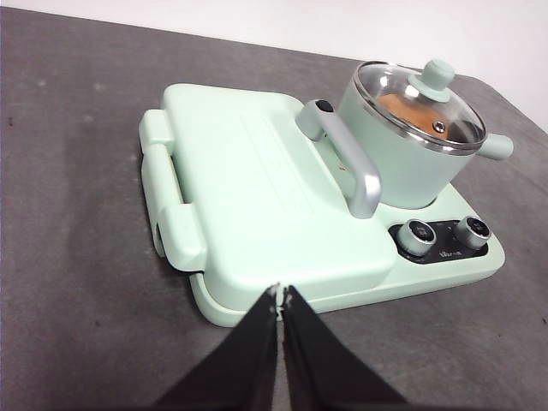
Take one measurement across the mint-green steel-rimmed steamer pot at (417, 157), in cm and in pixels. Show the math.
True span ≈ 16.1 cm
Edge pixels: (381, 62), (451, 179)
Apparent span = √((451 − 381)² + (179 − 62)²) = 136 px
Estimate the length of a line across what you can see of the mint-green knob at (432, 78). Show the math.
True span ≈ 4.0 cm
Edge pixels: (424, 96), (442, 61)
Apparent span = √((442 − 424)² + (96 − 61)²) = 39 px
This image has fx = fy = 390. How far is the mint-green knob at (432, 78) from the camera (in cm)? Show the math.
Depth = focal length × true span / apparent span = 390 × 4.0 / 39 = 40.0 cm
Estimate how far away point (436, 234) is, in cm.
41.8
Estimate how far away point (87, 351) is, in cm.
28.6
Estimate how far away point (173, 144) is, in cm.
35.9
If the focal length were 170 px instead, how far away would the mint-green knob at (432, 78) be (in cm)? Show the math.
Depth = focal length × true span / apparent span = 170 × 4.0 / 39 = 17.4 cm
